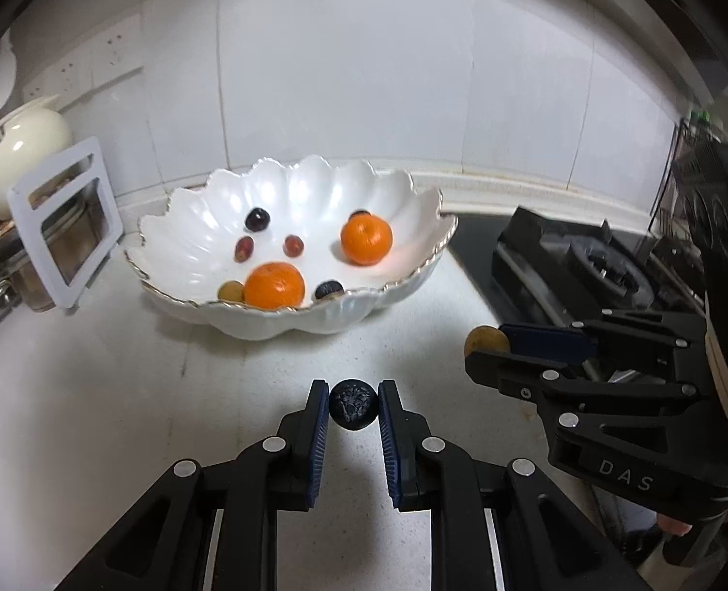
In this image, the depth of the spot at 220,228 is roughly 297 mm.
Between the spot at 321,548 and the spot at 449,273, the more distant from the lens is the spot at 449,273.
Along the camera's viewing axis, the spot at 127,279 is 266 mm out.
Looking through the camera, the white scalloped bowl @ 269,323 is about 155 mm away.
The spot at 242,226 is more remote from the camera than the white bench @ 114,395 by 155 mm.
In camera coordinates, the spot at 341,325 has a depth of 184 mm.
